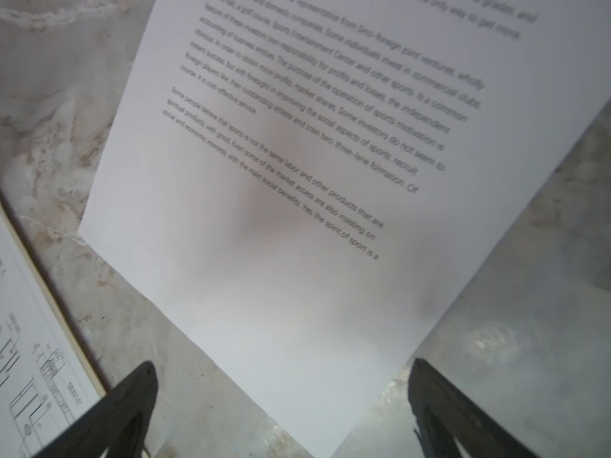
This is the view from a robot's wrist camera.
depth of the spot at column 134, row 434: 0.077 metres
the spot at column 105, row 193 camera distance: 0.161 metres
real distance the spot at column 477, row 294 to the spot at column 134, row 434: 0.135 metres
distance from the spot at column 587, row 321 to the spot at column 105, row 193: 0.252 metres
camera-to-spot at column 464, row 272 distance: 0.114 metres
